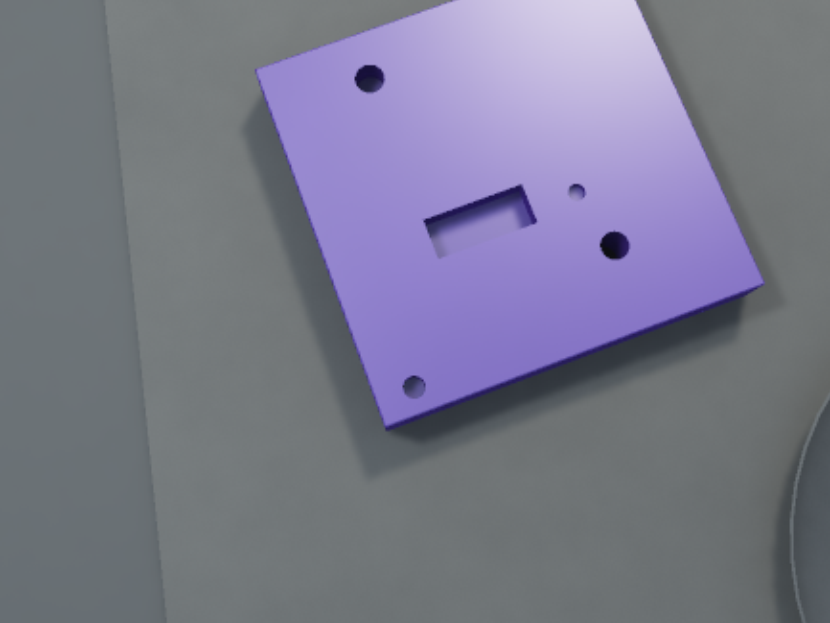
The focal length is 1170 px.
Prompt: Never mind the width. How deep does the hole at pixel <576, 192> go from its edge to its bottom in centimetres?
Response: 0.4 cm

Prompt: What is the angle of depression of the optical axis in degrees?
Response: 81 deg

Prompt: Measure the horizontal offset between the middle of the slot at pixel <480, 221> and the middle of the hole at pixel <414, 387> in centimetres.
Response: 6.7 cm

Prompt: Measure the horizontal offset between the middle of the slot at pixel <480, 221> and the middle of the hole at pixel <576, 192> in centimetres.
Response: 3.8 cm

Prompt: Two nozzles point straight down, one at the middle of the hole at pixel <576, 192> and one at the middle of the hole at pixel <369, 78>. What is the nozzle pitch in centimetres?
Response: 9.1 cm

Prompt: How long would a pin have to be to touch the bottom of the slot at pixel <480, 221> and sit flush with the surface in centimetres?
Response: 1.1 cm

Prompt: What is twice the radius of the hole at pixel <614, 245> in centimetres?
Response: 1.1 cm

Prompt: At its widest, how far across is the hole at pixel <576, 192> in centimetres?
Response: 0.7 cm

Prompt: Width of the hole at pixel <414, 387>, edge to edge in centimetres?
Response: 0.8 cm

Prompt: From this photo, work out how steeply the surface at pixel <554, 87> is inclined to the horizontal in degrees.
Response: 0 deg

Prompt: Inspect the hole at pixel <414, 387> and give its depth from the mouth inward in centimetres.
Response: 0.8 cm

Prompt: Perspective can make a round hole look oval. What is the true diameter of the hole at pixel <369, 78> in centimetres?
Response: 1.2 cm

